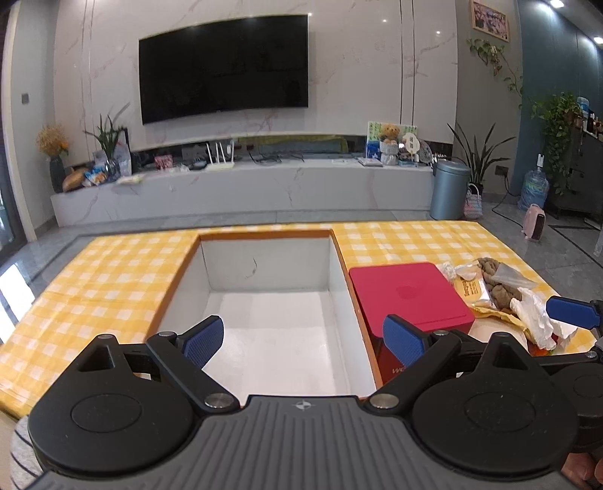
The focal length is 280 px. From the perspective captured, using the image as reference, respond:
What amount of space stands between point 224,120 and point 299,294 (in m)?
1.785

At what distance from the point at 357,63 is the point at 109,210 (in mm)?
2180

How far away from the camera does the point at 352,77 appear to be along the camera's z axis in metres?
1.703

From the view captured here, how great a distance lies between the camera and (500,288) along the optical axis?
40.6cm

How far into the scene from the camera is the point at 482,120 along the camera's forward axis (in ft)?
6.080

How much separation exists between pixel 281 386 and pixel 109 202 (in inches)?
86.18

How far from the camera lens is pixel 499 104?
1.765 m

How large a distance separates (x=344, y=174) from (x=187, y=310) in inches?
64.02

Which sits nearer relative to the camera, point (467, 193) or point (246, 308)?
point (246, 308)

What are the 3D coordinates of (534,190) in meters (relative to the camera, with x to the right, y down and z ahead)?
(2.144, -0.565, 1.919)

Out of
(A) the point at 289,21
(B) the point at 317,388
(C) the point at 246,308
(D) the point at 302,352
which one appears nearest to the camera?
(B) the point at 317,388

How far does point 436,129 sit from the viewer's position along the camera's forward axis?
189.9 centimetres

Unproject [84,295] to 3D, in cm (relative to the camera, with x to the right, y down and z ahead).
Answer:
(-46.0, 9.2, 45.5)

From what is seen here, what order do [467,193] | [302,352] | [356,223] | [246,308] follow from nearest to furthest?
[302,352], [246,308], [356,223], [467,193]

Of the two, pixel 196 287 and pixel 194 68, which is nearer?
pixel 196 287

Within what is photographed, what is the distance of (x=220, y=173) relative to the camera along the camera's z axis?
1775 millimetres

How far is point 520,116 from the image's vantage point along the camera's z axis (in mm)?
1791

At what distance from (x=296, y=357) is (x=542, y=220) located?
2031 mm

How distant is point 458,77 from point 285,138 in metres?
1.510

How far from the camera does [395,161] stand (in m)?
1.874

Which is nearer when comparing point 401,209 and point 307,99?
point 307,99

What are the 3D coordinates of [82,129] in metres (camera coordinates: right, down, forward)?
(-1.921, -1.068, 1.713)

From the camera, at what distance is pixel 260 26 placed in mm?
1417
